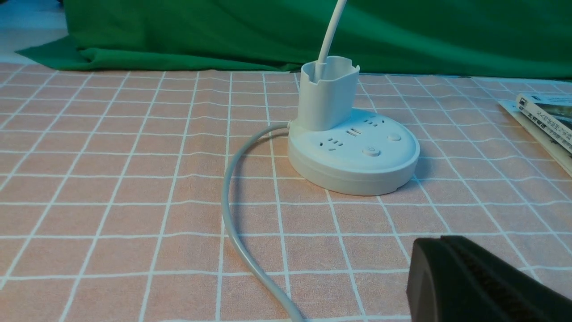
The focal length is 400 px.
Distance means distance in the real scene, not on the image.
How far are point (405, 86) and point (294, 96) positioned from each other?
0.17 meters

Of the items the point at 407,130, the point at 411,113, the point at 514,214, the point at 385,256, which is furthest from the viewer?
the point at 411,113

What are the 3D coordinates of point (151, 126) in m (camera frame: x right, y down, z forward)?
(-0.155, -0.045, 0.459)

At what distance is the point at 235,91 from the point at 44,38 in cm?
34.5

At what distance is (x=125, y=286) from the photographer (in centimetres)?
27.9

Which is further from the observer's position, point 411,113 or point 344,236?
point 411,113

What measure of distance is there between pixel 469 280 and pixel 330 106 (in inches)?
12.48

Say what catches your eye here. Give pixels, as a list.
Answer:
- cord [226, 215]

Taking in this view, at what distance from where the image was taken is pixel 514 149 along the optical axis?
0.46m

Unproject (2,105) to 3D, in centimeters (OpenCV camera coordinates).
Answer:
(-33.8, -7.2, 48.0)

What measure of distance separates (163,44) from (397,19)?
35.1 centimetres

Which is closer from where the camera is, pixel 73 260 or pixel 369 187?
pixel 73 260

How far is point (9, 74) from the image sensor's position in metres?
0.55

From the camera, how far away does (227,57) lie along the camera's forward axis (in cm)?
61.3

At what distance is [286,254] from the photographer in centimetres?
31.2

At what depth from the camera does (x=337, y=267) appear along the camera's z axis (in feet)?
1.00

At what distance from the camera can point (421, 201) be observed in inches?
14.82

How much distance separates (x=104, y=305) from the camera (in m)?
0.27
